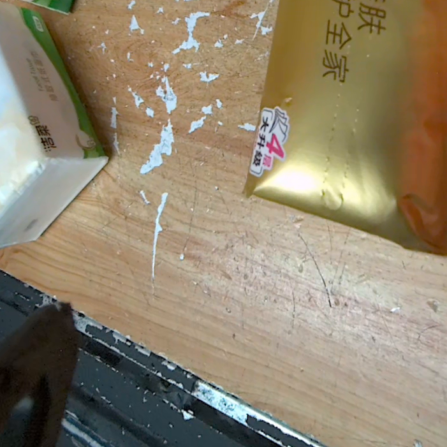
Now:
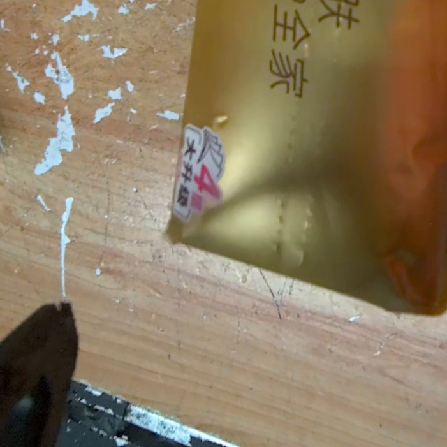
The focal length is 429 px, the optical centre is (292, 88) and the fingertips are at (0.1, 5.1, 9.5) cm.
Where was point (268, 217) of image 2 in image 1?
[317, 171]
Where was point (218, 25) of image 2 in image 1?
[287, 36]
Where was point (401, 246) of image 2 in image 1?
[416, 194]
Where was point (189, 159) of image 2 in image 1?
[263, 131]
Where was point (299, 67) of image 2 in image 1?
[343, 61]
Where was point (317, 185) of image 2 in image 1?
[353, 145]
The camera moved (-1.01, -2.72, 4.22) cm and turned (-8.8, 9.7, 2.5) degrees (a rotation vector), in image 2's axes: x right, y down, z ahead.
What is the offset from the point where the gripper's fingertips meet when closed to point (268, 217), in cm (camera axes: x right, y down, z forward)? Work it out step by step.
Same point in image 1: (317, 171)
Lens distortion: small
Corrected for the turn = (317, 171) rotated by (8.8, -9.7, -2.5) degrees = (246, 105)
Parallax in y = 105 - 217 = -112 px
Pixels from centre = 105 - 88 = 17 px
Depth = (focal length × move down - pixels from centre × move ahead) / parallax = (429 × (-2.72) - 17 × 4.22) / (-112) = (-1166.88 - 71.74) / (-112) = -1238.62 / (-112) = 11.1 cm
Right of the camera ≈ -0.6 cm
Down from the camera ≈ 3.1 cm
From the fingertips = (right, down, depth) - fingertips = (-0.6, 3.1, 11.1) - (0.1, 5.1, 9.5) = (-0.7, -2.0, 1.6) cm
Would closing now pinch that exact spot? no
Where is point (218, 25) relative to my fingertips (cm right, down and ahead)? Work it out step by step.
Same point in image 1: (287, 36)
Lens distortion: small
Corrected for the turn = (287, 36) rotated by (8.8, -9.7, -2.5) degrees = (208, -32)
Parallax in y = -32 - 25 = -57 px
Pixels from centre = -32 - 88 = -120 px
Depth = (focal length × move down - pixels from centre × move ahead) / parallax = (429 × (-2.72) - (-120) × 4.22) / (-57) = (-1166.88 - (-506.4)) / (-57) = -660.48 / (-57) = 11.6 cm
Right of the camera = (x - centre x) × depth / focal length = (218 - 292) × 11.6 / 429 = -2.0 cm
Down from the camera = (y - centre y) × depth / focal length = (25 - 88) × 11.6 / 429 = -1.7 cm
From the fingertips = (right, down, depth) - fingertips = (-2.0, -1.7, 11.6) - (0.1, 5.1, 9.5) = (-2.1, -6.8, 2.1) cm
Would closing now pinch that exact spot? no
